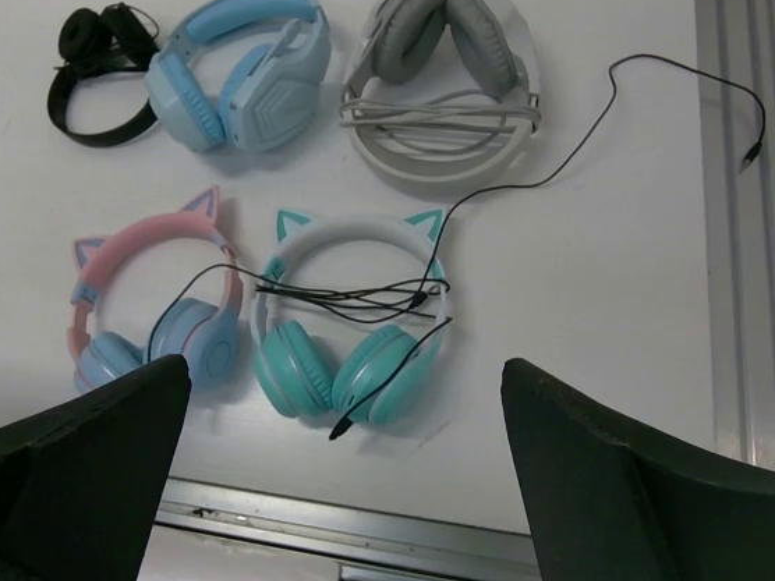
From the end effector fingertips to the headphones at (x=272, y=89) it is 0.440 meters.
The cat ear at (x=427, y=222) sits 0.383 meters from the gripper's fingertips.
